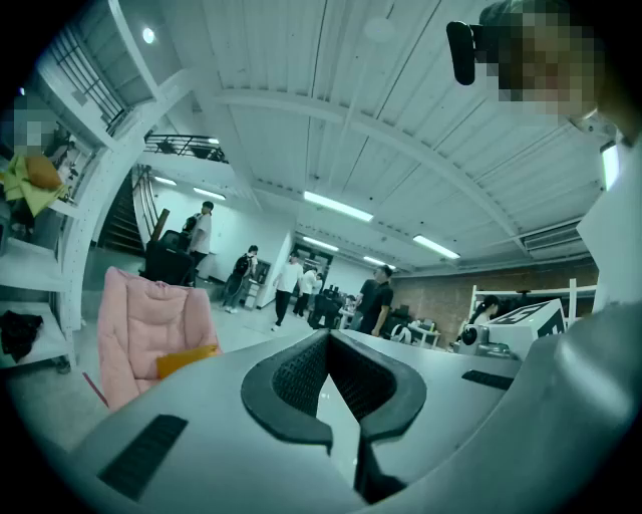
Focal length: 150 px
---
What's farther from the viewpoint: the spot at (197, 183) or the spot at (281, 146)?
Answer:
the spot at (197, 183)
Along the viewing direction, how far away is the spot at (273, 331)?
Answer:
2.75 meters
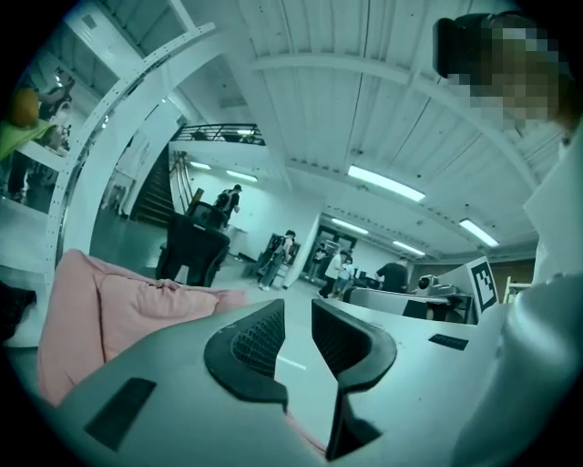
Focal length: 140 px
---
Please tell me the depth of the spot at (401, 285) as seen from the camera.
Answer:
2.03 meters
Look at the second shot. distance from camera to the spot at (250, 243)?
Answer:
3.94 meters
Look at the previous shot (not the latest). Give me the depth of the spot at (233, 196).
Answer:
4.27 meters
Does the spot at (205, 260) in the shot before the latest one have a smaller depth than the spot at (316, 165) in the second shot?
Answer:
no
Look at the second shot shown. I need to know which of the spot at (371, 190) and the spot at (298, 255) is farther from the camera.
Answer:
the spot at (298, 255)
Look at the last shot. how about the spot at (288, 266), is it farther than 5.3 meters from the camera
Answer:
no
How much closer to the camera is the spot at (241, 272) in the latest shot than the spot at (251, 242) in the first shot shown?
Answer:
0.99 meters
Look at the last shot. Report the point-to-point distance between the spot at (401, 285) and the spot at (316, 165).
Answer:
2.92 meters
